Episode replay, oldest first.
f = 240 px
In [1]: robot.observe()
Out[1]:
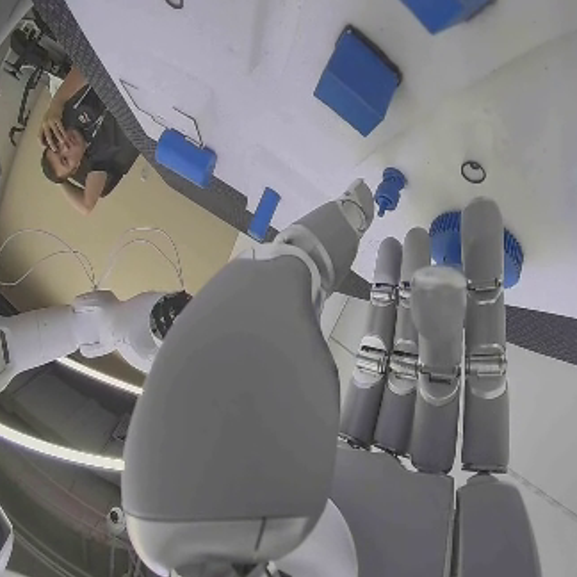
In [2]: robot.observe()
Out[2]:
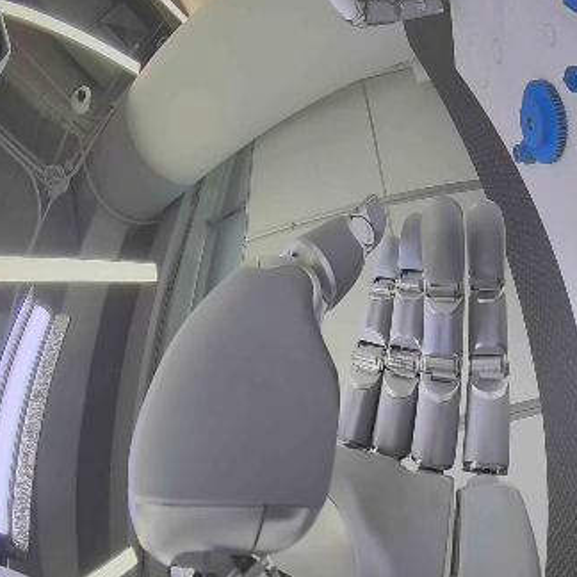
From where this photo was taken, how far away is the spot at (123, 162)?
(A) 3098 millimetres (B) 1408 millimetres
(B)

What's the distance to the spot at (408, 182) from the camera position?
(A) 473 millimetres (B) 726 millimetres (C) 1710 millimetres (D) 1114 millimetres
(D)

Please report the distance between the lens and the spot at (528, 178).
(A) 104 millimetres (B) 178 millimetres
(B)

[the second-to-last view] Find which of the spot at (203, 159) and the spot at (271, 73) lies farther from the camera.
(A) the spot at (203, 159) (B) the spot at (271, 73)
(A)

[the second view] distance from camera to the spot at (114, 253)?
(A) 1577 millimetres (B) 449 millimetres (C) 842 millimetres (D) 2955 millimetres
(A)

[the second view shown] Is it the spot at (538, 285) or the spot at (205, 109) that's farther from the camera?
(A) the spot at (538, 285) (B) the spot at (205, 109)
(B)

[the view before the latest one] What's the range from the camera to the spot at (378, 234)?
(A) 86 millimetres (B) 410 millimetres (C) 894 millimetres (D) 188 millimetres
(D)

